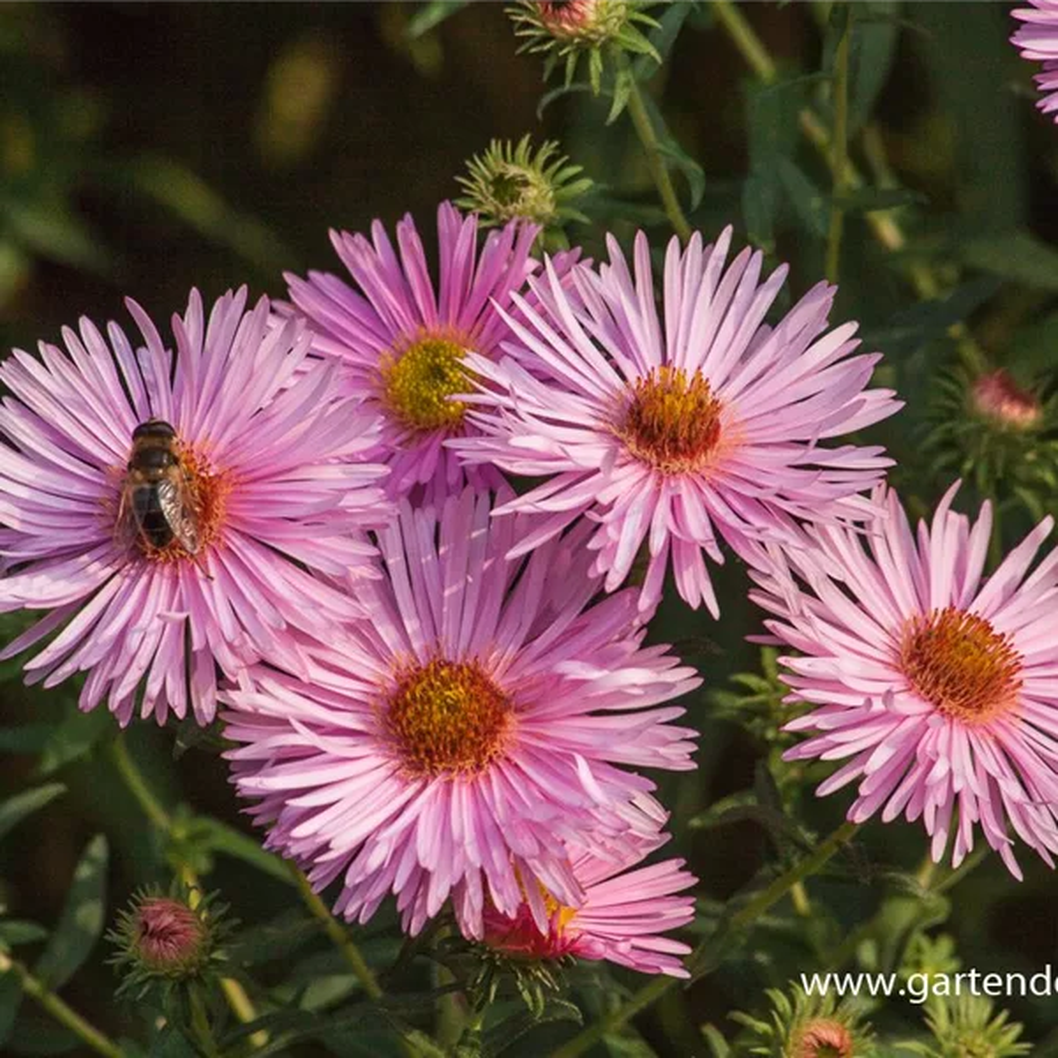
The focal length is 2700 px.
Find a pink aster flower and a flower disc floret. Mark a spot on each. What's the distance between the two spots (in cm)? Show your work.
Pink aster flower: pixel (462, 725), depth ≈ 24.7 cm
Flower disc floret: pixel (961, 663), depth ≈ 24.8 cm
Offset across the image ≈ 4.6 cm
Depth offset = 24.8 - 24.7 = 0.1 cm
Straight-line distance = sqrt(offset across the image^2 + depth offset^2) = sqrt(4.6^2 + 0.1^2) = 4.6 cm
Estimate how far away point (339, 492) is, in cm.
23.7
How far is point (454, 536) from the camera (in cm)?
24.4
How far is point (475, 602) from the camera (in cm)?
24.9
